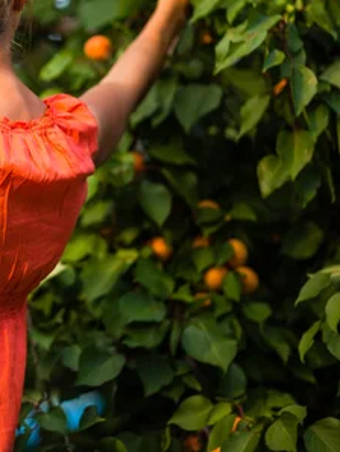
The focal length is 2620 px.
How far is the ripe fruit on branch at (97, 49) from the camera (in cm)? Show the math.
Edge pixels: (83, 47), (111, 47)
True size ≈ 6.5 cm
Apparent size = 111 - 83 = 28 px
Distance from the camera = focal length · true size / apparent size = 2620 · 6.5 / 28 = 608.2 cm
